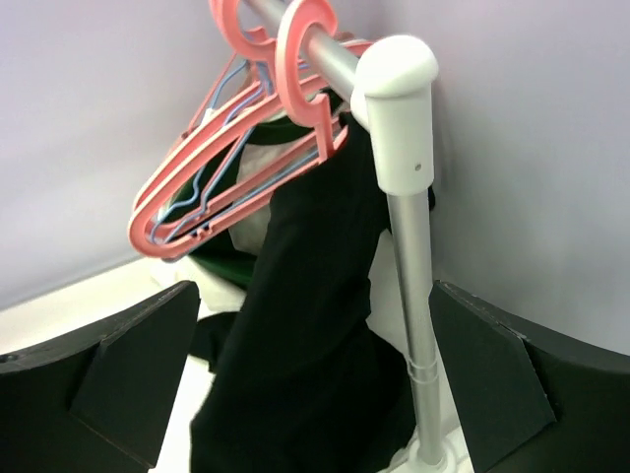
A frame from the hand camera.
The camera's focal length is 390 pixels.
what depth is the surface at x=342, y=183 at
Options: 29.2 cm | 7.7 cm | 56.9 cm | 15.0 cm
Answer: 29.2 cm
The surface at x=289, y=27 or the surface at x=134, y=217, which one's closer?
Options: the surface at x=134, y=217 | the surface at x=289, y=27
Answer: the surface at x=289, y=27
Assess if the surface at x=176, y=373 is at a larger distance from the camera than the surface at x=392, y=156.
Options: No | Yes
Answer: No
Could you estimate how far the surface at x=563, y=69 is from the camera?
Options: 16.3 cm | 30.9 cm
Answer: 30.9 cm
